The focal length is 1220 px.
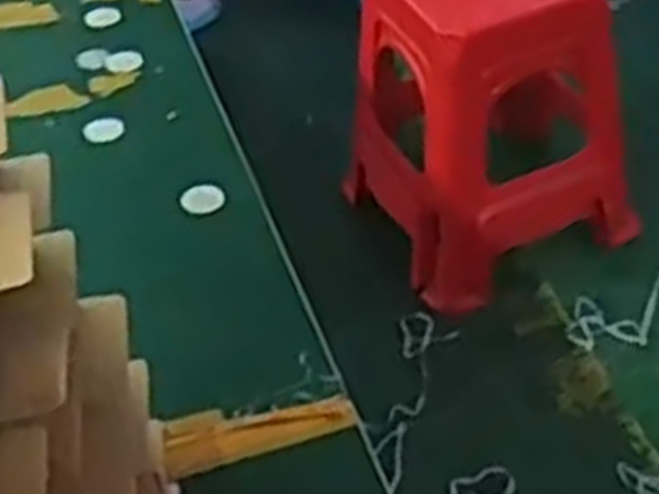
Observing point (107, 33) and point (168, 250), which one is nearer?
point (168, 250)

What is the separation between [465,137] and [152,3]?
0.555 m

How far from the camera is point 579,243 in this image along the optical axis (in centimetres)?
188.4

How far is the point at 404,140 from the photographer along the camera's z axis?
178.9 centimetres

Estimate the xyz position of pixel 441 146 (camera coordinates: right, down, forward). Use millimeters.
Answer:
(157, -140, 1702)

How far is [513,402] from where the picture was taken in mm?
1662

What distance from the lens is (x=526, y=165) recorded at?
6.908 feet

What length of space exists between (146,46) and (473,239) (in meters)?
0.680

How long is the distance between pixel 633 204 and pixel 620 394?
0.301 meters

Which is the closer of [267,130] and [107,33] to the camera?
[107,33]

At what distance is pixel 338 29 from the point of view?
7.524 ft

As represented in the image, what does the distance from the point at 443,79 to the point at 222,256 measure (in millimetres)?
733

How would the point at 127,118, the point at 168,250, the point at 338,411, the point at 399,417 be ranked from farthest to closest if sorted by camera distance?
1. the point at 399,417
2. the point at 127,118
3. the point at 168,250
4. the point at 338,411

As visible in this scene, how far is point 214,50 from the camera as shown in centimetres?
245.2

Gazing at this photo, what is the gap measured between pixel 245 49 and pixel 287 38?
94 mm

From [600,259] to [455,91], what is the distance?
1.356ft

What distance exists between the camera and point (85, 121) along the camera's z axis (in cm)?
111.6

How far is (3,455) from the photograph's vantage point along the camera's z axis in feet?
1.889

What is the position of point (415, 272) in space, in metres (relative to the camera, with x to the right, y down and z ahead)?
(0.128, 0.037, 1.822)

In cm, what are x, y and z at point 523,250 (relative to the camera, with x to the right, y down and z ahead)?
(29.7, 0.6, 186.5)

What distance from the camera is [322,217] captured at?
200.3 centimetres

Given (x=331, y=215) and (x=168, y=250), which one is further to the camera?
(x=331, y=215)

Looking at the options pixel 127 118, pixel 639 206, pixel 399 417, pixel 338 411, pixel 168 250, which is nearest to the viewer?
pixel 338 411
